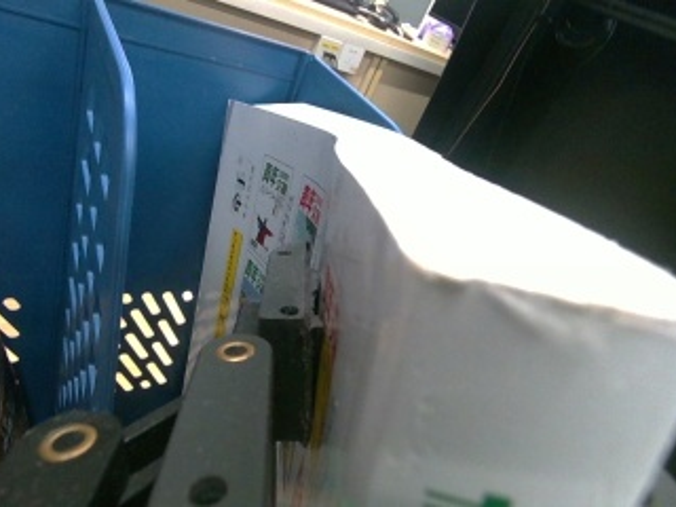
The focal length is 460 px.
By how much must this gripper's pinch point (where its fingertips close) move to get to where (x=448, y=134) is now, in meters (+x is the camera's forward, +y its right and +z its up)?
(1.460, 0.369, 0.411)

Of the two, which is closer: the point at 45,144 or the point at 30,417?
the point at 45,144

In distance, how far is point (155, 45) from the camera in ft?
0.52

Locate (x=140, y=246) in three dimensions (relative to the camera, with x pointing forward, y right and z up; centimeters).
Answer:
(20.8, -9.2, 0.3)

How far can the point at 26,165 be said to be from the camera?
6.27 inches

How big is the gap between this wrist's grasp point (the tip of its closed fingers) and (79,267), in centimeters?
10.0

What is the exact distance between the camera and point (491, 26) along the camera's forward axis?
1395mm

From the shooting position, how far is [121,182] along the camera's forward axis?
3.68 inches

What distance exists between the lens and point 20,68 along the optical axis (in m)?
0.14

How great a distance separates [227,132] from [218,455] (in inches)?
6.20

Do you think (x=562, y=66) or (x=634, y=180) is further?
(x=562, y=66)

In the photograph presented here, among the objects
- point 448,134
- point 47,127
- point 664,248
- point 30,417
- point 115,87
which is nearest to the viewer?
point 115,87

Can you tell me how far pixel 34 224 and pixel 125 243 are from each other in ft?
0.35

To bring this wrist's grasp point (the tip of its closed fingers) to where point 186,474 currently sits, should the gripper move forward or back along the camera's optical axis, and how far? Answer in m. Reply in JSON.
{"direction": "back", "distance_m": 0.062}

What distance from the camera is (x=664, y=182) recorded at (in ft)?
4.07

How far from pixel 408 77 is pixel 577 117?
0.58 metres

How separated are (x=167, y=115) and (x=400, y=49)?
157.3 centimetres

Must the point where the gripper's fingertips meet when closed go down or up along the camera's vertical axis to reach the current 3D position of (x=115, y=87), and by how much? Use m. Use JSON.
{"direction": "up", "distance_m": 0.045}

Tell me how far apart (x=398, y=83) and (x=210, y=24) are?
64.04 inches

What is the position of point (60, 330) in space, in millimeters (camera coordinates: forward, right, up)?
(203, -129, -36)

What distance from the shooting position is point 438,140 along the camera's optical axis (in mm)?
1600

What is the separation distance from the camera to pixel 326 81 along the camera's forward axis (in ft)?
0.59

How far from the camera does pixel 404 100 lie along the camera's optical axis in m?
1.74

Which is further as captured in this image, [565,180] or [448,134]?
[448,134]

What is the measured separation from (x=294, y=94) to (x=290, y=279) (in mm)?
123

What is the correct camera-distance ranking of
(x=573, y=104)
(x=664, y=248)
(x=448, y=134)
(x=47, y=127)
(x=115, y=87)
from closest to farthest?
(x=115, y=87), (x=47, y=127), (x=664, y=248), (x=573, y=104), (x=448, y=134)

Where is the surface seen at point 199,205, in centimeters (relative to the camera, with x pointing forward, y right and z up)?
(20.7, -6.4, 2.2)
